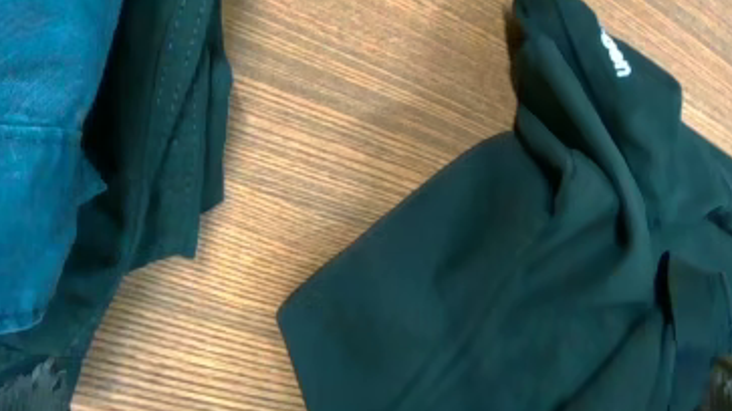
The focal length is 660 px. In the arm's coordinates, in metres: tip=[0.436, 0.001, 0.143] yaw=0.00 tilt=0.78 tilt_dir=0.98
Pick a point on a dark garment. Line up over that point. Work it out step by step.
Dark garment: at (511, 333)
Where the gripper would land: (168, 314)
Offset right in the image ≈ 0.132 m
Offset up in the image ≈ -0.009 m
Image right, in the arm's axes = (cos(yaw), sin(yaw)) = (cos(0.00), sin(0.00)) = (1.000, 0.000)
Image up, in the arm's axes = (-sin(yaw), cos(yaw)) = (0.000, 1.000)
Move = offset right · image right + offset up · image up = 0.132 · (1.000, 0.000) + (-0.009) · (0.000, 1.000) = (0.132, -0.009) m
New position = tip + move = (0.436, 0.001) + (0.132, -0.009) = (0.568, -0.008) m
Distance to move = √(0.132² + (-0.009)²) = 0.132 m
Lined up already (within 0.02 m)? 0.132 ≥ 0.02, so no
